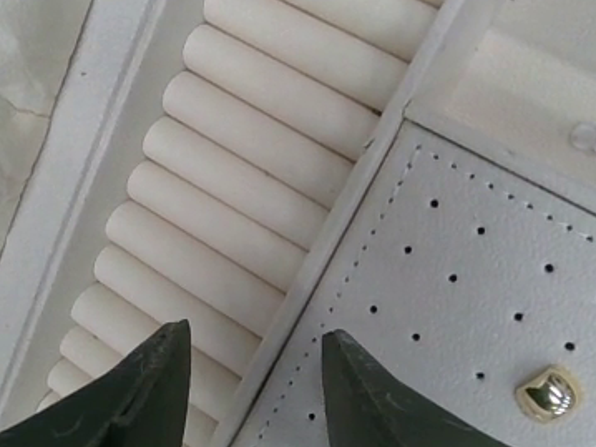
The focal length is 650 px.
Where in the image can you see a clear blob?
(591, 138)

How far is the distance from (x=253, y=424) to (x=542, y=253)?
84 mm

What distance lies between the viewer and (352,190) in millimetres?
152

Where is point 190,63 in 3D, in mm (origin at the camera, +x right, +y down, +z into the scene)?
(-29, -43, 175)

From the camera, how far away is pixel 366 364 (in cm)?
11.8

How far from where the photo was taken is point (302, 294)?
159 mm

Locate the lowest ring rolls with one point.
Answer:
(276,105)

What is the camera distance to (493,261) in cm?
14.4

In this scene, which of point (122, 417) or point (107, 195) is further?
point (107, 195)

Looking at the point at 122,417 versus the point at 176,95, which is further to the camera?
the point at 176,95

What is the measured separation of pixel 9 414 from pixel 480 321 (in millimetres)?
145

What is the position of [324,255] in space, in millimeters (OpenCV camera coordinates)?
(6, 8, 156)

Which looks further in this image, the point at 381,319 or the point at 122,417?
the point at 381,319

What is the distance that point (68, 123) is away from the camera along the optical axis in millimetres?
175

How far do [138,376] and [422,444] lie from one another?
0.049m

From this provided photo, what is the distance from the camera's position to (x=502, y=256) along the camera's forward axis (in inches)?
5.66

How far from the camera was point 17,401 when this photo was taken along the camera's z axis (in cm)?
19.4

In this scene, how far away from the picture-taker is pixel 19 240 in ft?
0.607
